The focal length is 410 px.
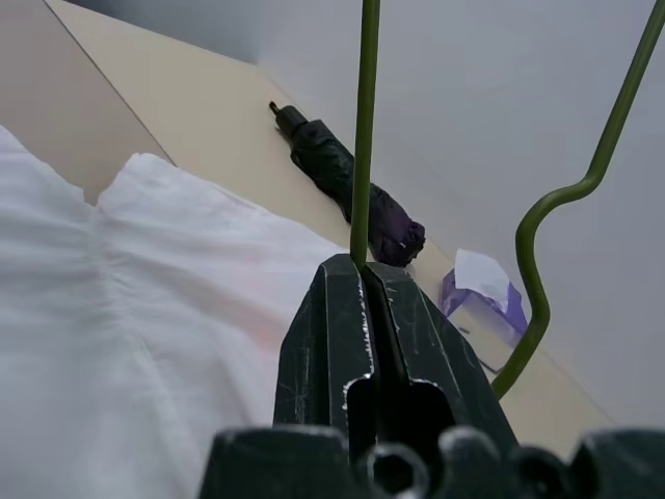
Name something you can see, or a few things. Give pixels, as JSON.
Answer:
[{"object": "dark folded umbrella", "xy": [349, 187]}]

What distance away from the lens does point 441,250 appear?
65.2 centimetres

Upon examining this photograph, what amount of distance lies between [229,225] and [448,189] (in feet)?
1.28

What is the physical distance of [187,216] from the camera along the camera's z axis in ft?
1.08

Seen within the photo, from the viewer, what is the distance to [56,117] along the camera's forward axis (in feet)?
1.13

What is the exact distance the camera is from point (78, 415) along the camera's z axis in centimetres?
18.1

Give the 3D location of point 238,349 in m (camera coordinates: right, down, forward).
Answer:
(-0.055, 0.062, 0.254)

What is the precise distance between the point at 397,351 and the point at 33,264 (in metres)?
0.24

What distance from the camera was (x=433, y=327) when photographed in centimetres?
6.8

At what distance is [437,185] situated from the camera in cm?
64.1

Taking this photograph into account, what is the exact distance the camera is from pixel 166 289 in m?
0.26

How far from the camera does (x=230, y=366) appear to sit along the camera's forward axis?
23.9cm

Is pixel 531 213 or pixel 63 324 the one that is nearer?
pixel 531 213

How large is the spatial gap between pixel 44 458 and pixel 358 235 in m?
0.17

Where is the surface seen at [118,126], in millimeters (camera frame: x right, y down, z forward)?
(-201, -118, 393)

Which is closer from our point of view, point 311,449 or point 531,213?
point 311,449

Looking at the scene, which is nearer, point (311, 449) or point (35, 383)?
point (311, 449)

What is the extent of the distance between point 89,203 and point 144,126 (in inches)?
6.52
